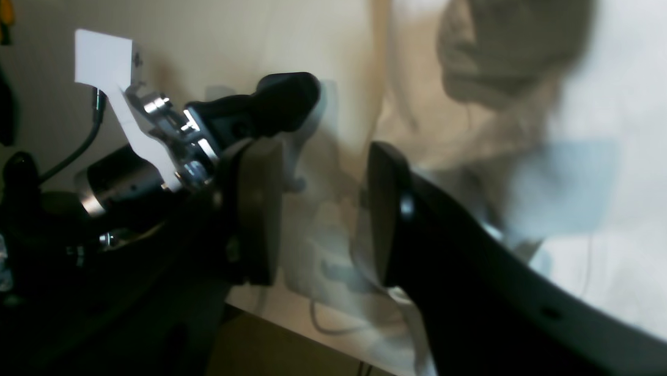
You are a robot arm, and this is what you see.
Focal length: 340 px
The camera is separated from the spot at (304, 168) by 271 millimeters.
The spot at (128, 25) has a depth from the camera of 350 millimeters.
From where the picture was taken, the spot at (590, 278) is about 189 millimeters away.
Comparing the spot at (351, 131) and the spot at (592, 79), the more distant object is the spot at (351, 131).
